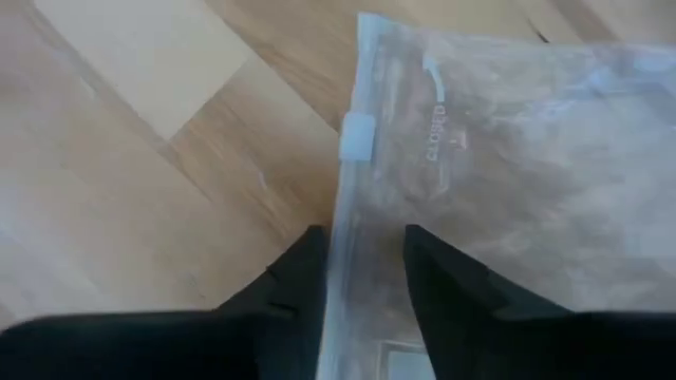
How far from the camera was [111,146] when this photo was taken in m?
0.10

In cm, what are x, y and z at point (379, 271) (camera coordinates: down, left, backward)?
(2.6, -1.3, -10.6)

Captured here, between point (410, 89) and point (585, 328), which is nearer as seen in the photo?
point (585, 328)

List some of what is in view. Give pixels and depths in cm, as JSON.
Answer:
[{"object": "white slider", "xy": [358, 135], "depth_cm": 10.3}]

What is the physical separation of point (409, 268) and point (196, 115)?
0.250ft

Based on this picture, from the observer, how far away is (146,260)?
0.10 metres

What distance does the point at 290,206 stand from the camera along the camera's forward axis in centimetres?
10.3

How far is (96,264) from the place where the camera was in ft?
0.33

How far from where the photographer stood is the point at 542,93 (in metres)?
0.11

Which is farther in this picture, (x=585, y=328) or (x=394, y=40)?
(x=394, y=40)

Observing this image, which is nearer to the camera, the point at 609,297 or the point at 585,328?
the point at 585,328

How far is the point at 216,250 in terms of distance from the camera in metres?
0.10

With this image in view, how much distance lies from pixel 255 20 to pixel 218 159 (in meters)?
0.04

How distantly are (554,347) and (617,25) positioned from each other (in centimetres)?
11.1

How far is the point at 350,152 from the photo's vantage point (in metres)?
0.10

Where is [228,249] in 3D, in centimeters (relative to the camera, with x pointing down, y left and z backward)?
(1.8, 3.3, -10.2)

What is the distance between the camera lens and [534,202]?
10.7cm

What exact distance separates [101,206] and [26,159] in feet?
0.08
